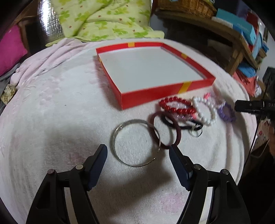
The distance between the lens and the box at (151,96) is 16.5 cm.
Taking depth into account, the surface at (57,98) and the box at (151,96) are 19.8 cm apart.
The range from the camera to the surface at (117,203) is 9.2 cm.
